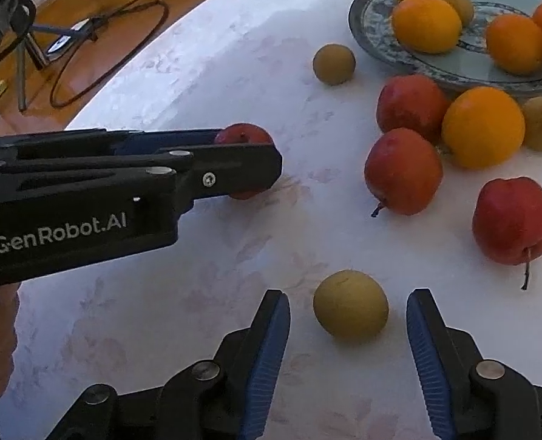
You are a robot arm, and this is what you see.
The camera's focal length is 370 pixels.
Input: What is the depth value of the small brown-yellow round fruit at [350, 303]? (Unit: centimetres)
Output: 11.6 cm.
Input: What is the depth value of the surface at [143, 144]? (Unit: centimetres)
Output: It's about 15.5 cm away.
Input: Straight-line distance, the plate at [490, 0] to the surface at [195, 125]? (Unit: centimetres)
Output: ~21.9 cm
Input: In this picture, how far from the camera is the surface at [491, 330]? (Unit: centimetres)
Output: Its depth is about 11.0 cm.
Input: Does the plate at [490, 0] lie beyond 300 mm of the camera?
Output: No.
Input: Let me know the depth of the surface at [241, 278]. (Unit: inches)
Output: 6.2 in.
